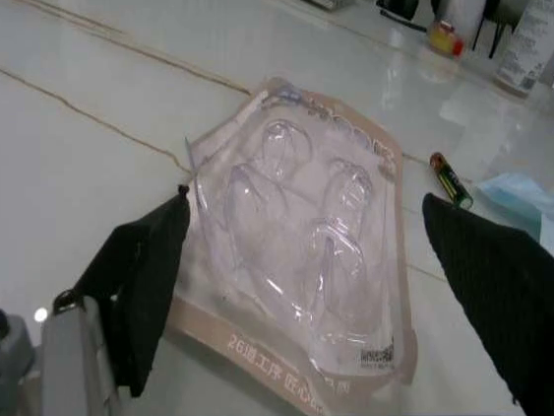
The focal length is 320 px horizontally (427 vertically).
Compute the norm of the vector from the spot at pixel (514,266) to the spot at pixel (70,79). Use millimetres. 227 millimetres
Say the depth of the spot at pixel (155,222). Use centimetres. 10 centimetres
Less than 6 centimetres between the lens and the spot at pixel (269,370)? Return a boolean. false
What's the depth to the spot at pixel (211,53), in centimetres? 27 centimetres
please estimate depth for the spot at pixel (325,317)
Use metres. 0.12 metres
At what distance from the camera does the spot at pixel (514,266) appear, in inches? 3 inches
